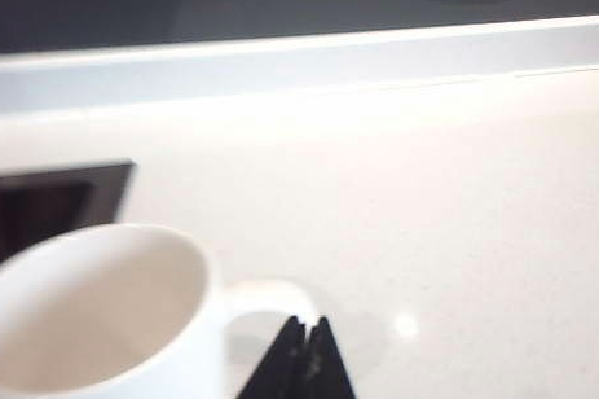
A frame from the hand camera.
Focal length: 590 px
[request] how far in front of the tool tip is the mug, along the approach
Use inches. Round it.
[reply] 4
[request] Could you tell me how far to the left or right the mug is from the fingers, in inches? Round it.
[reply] 4 left
